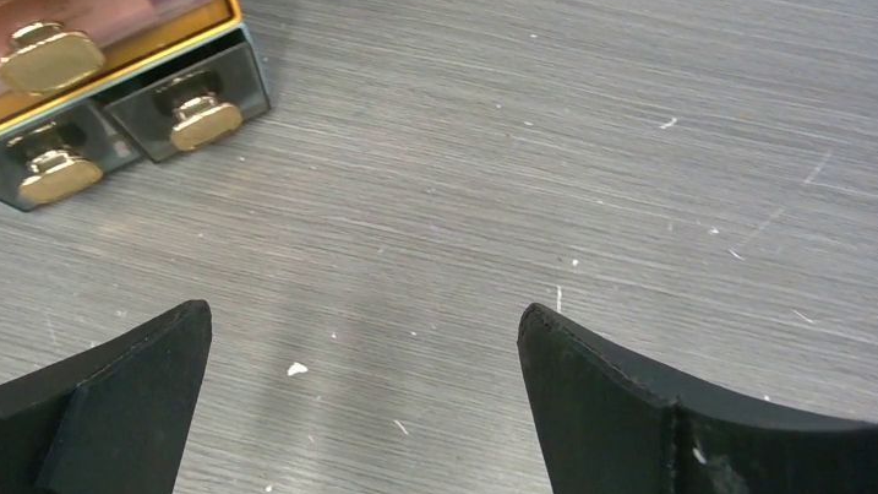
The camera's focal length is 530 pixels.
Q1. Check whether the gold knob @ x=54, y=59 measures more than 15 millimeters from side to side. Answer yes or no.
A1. yes

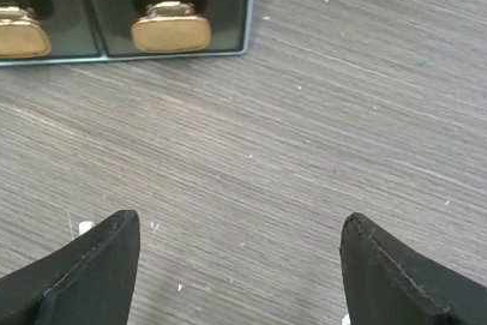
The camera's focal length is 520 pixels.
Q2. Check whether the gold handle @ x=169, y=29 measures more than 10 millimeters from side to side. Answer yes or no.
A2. yes

